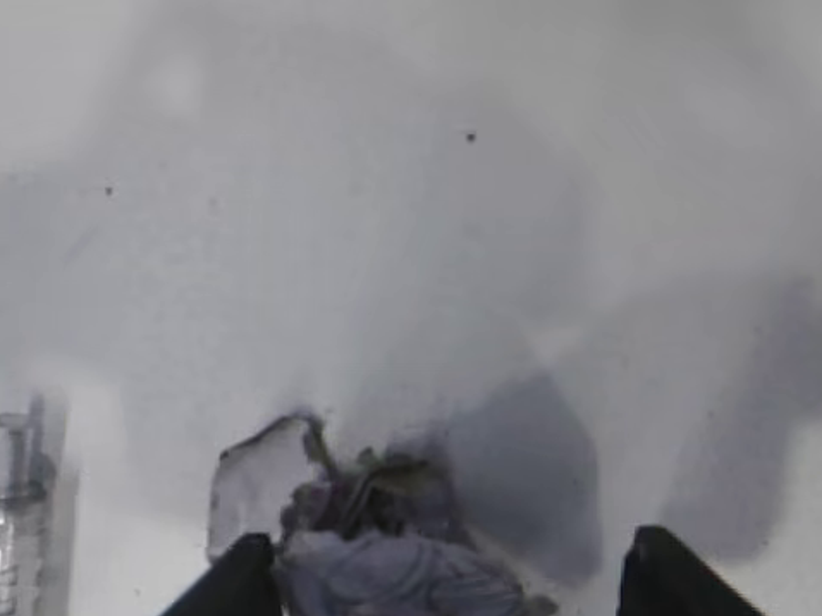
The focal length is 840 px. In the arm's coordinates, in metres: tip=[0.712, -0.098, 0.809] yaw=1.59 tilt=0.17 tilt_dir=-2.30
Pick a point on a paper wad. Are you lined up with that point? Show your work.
Paper wad: at (391, 589)
Where the gripper would land: (443, 554)
Gap right in the picture ≈ -0.004 m
Gap up in the picture ≈ 0.004 m
Picture right, in the arm's axes = (cos(yaw), sin(yaw)) = (cos(1.59), sin(1.59)) = (-0.019, 1.000)
Picture up, in the arm's axes = (-sin(yaw), cos(yaw)) = (-1.000, -0.019)
Move = gap right · picture right + gap up · picture up = -0.004 · (-0.019, 1.000) + 0.004 · (-1.000, -0.019) = (-0.004, -0.004) m
Target = tip + move = (0.712, -0.098) + (-0.004, -0.004) = (0.708, -0.102) m
Distance to move = √((-0.004)² + (-0.004)²) = 0.006 m
Lined up (within 0.02 m)? 0.006 < 0.02, so yes
